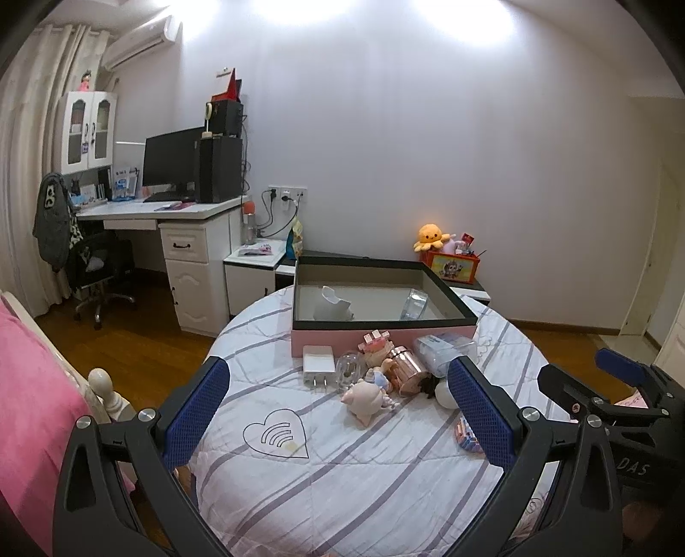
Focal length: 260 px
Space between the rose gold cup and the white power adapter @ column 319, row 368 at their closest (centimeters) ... 7 centimetres
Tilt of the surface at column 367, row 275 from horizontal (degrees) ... 79°
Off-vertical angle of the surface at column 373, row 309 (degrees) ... 89°
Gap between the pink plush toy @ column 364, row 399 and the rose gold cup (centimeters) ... 2 centimetres
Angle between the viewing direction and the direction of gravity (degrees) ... 66°
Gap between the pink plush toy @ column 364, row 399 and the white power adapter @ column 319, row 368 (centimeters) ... 4 centimetres
